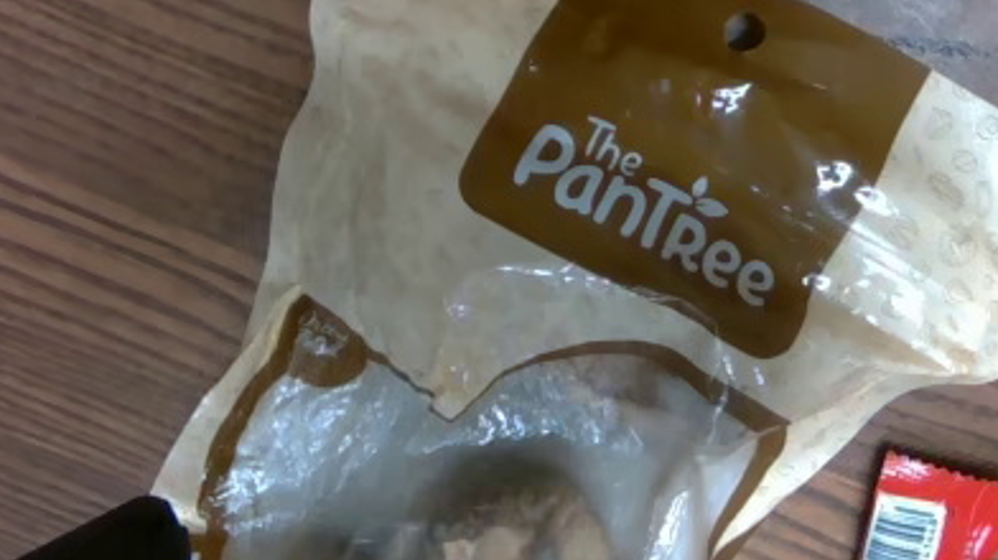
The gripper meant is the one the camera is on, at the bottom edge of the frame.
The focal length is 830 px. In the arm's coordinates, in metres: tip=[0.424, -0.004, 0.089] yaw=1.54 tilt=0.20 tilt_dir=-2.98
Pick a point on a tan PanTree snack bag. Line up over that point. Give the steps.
Tan PanTree snack bag: at (665, 227)
Where the gripper would land: (616, 339)
Gap right in the picture ~ 0.008 m
Gap up in the picture ~ 0.022 m
Picture right, in the arm's axes = (cos(yaw), sin(yaw)) = (cos(1.54), sin(1.54)) = (0.031, 1.000)
Picture up, in the arm's axes = (-sin(yaw), cos(yaw)) = (-1.000, 0.031)
Move = gap right * picture right + gap up * picture up = 0.008 * (0.031, 1.000) + 0.022 * (-1.000, 0.031) = (-0.022, 0.009) m
New position = tip + move = (0.424, -0.004) + (-0.022, 0.009) = (0.402, 0.005) m
Length of the move = sqrt((-0.022)**2 + 0.009**2) = 0.024 m
Lined up before moving (within 0.02 m)? 0.024 >= 0.02, so no
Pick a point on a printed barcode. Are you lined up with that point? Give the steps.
Printed barcode: at (907, 523)
Where the gripper would land: (616, 339)
Gap right in the picture ~ 0.067 m
Gap up in the picture ~ -0.050 m
Picture right, in the arm's axes = (cos(yaw), sin(yaw)) = (cos(1.54), sin(1.54)) = (0.031, 1.000)
Picture up, in the arm's axes = (-sin(yaw), cos(yaw)) = (-1.000, 0.031)
Move = gap right * picture right + gap up * picture up = 0.067 * (0.031, 1.000) + (-0.050) * (-1.000, 0.031) = (0.052, 0.065) m
New position = tip + move = (0.424, -0.004) + (0.052, 0.065) = (0.476, 0.061) m
Length of the move = sqrt(0.052**2 + 0.065**2) = 0.083 m
Lined up (within 0.02 m)? 0.083 >= 0.02, so no
